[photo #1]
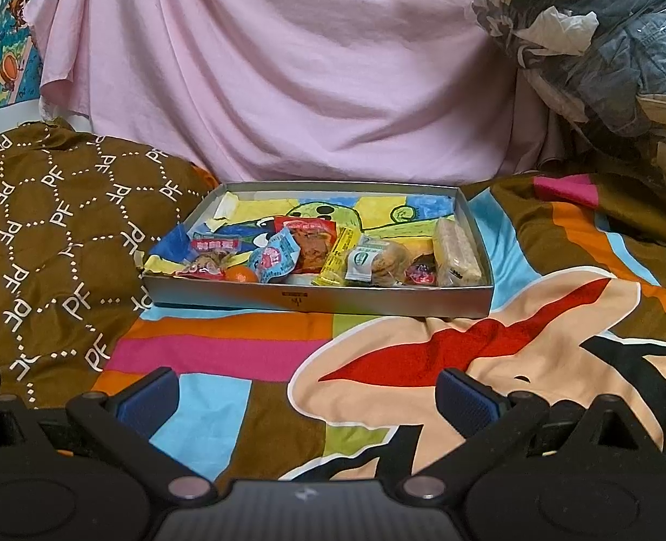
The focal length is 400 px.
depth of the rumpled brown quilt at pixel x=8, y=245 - 34.4 centimetres.
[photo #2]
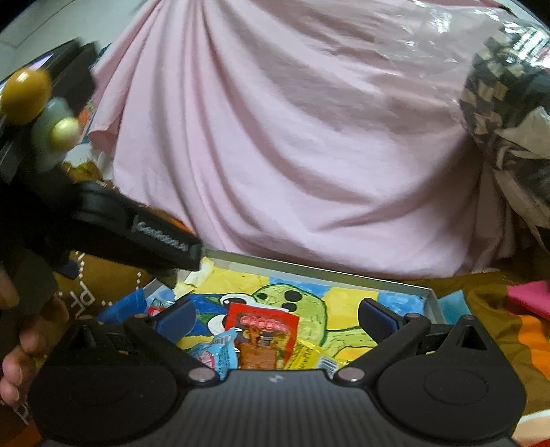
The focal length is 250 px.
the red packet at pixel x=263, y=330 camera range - 25.0 centimetres.
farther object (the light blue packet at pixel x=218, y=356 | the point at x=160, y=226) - The light blue packet at pixel x=218, y=356.
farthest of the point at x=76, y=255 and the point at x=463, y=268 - The point at x=463, y=268.
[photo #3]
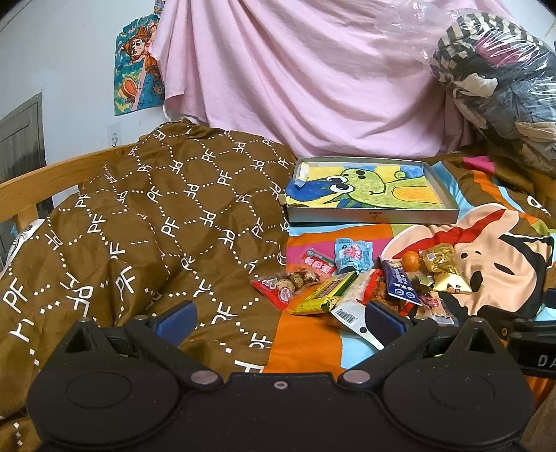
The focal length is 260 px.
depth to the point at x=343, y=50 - 60.2 centimetres.
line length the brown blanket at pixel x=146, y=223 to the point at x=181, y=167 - 21.0 centimetres.
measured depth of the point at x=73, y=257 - 24.5 centimetres.
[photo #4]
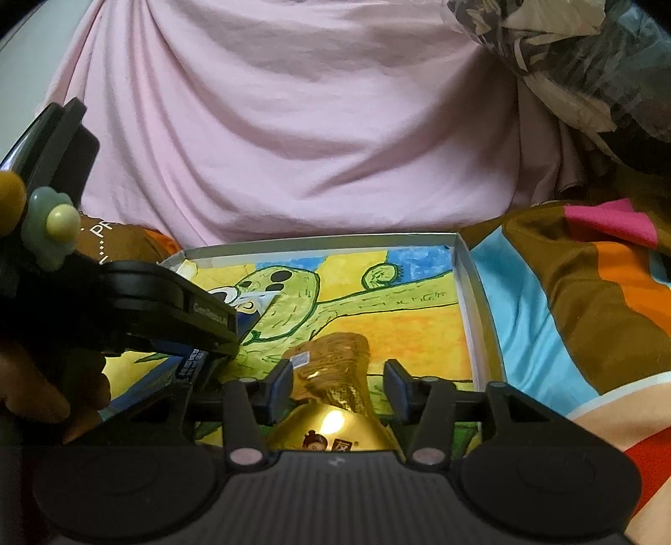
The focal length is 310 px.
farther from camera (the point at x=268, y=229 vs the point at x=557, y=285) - The point at x=268, y=229.
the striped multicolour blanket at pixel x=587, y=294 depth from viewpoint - 16.8 centimetres.
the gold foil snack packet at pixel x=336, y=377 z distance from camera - 18.1 centimetres.
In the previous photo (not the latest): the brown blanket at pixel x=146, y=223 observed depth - 32.0 centimetres.
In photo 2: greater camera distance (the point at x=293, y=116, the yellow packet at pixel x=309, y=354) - The point at x=293, y=116.
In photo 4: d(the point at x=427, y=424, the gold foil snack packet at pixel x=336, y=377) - 11.7 centimetres.
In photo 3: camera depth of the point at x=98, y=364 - 5.4 centimetres.
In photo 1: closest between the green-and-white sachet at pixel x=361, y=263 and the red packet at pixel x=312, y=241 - The green-and-white sachet.
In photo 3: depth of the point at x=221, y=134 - 57.7 centimetres.
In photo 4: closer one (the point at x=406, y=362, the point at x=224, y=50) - The point at x=406, y=362.
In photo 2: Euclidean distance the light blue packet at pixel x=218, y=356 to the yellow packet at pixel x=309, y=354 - 7.9 centimetres.
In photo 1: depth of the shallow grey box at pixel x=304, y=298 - 37.0 centimetres.
